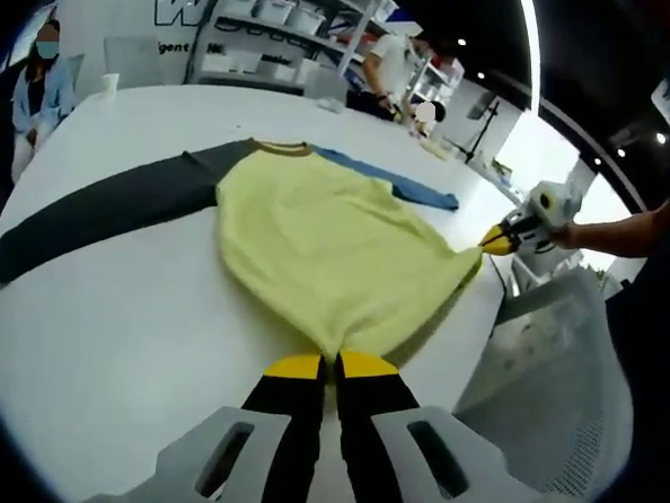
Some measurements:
* **which farther the surface at <281, 87> or the yellow shirt at <327, 245>:** surface at <281, 87>
* **deeper object, the surface at <377, 128> vs the surface at <261, 317>:** surface at <377, 128>
* **dist the surface at <149, 213> to the surface at <377, 128> (inches):** 44.5
